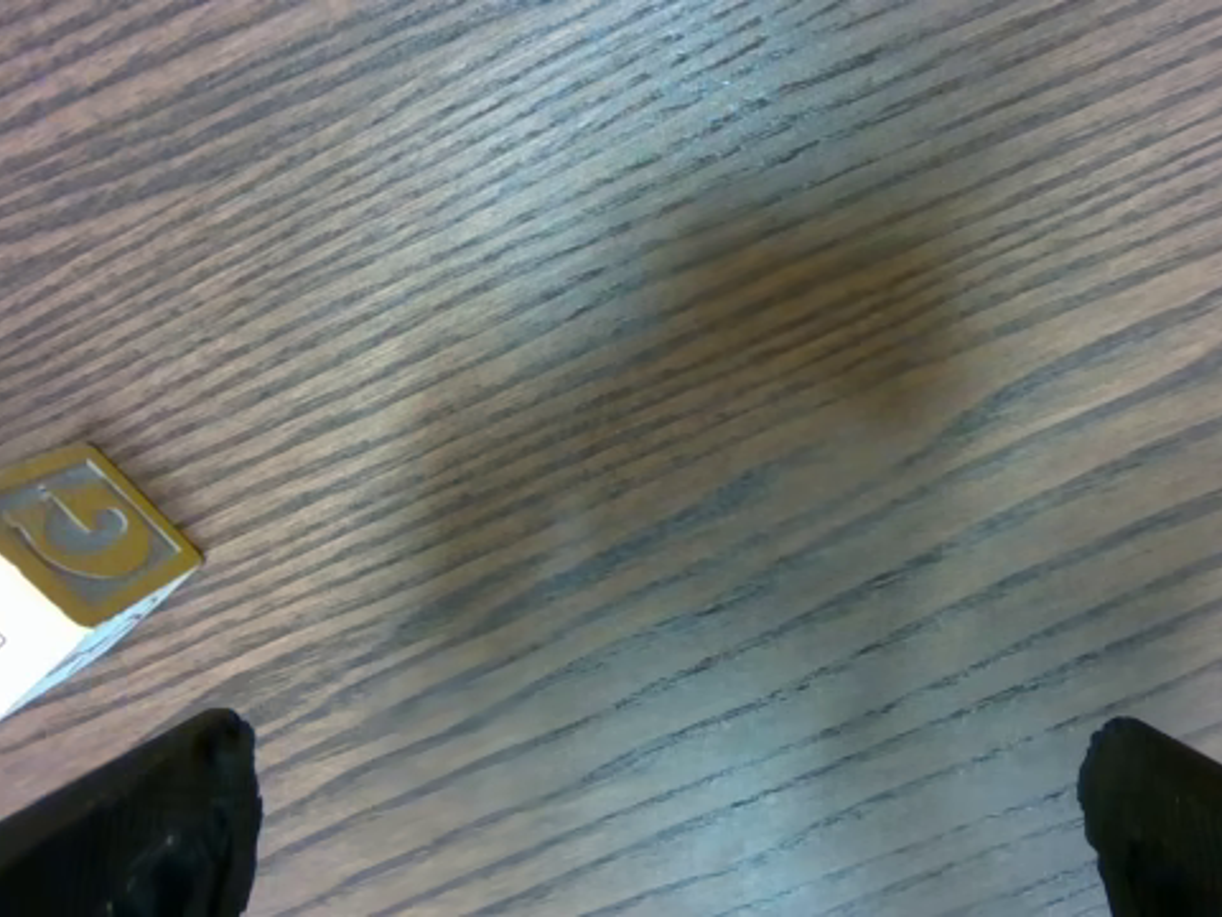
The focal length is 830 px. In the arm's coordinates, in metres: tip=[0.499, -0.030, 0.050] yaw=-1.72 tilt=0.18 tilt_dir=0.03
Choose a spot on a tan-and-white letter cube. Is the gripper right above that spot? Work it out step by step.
Tan-and-white letter cube: at (31, 561)
Where the gripper would land: (700, 578)
Gap right in the picture ~ -0.100 m
Gap up in the picture ~ 0.010 m
Picture right, in the arm's axes = (cos(yaw), sin(yaw)) = (cos(-1.72), sin(-1.72)) = (-0.149, -0.989)
Picture up, in the arm's axes = (-sin(yaw), cos(yaw)) = (0.989, -0.149)
Move = gap right * picture right + gap up * picture up = -0.100 * (-0.149, -0.989) + 0.010 * (0.989, -0.149) = (0.025, 0.097) m
Target = tip + move = (0.499, -0.030) + (0.025, 0.097) = (0.524, 0.067) m
Distance to move = sqrt(0.025**2 + 0.097**2) = 0.100 m
Lined up (within 0.02 m)? 0.100 >= 0.02, so no
